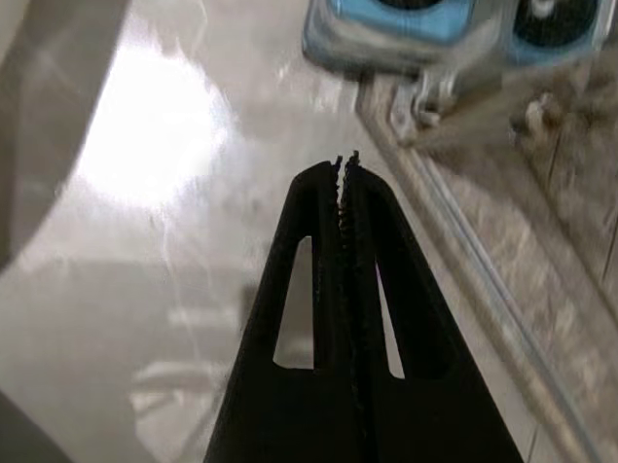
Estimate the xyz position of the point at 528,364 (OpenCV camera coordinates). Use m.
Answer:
(0.214, 0.129, 0.628)

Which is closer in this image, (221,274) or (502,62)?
(502,62)

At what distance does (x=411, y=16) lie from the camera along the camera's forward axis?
1.443 ft

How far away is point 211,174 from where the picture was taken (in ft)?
1.96

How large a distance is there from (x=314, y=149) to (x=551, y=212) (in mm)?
239

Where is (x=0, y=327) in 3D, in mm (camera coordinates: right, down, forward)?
(-289, 89, 575)

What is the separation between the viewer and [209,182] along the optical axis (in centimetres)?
59.7

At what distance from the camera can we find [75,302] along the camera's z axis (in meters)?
0.58

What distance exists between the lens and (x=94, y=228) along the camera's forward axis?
0.58 metres

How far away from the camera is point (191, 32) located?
22.88 inches

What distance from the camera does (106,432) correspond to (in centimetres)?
59.9

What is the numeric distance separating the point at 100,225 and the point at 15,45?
0.594 ft

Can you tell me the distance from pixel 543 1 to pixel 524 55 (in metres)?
0.03

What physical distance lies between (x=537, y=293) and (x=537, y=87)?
1.024 ft

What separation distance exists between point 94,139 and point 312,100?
0.687ft

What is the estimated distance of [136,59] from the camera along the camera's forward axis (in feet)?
1.89

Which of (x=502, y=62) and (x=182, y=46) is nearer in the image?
(x=502, y=62)

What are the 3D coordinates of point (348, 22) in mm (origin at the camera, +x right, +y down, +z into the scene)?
(28, -150, 448)

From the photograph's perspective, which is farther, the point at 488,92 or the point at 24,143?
the point at 24,143

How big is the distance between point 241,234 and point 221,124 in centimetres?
10.7

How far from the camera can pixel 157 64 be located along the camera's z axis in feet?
1.90
